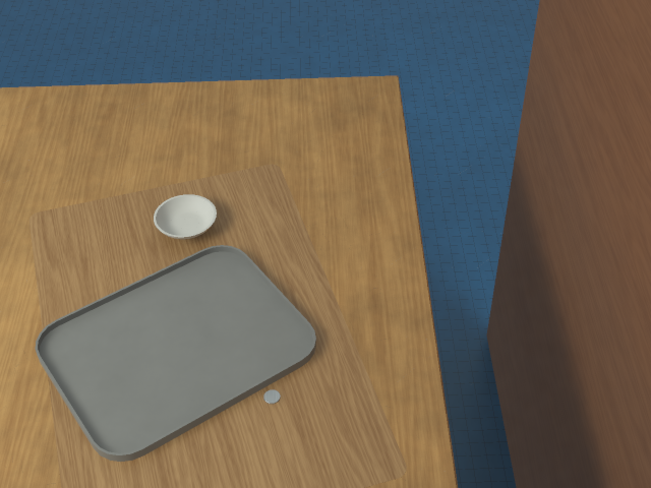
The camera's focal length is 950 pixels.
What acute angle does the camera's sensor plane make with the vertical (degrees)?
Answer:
44 deg
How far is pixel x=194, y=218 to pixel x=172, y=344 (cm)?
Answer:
21.4 centimetres
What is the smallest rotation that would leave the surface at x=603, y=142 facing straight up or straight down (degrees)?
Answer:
90 deg
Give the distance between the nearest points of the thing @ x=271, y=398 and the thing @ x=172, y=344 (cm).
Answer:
0.7 centimetres
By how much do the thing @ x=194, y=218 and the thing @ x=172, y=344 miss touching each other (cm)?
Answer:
2.2 centimetres
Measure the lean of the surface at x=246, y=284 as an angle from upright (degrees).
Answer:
90 deg
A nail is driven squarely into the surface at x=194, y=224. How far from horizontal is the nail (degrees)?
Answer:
90 deg
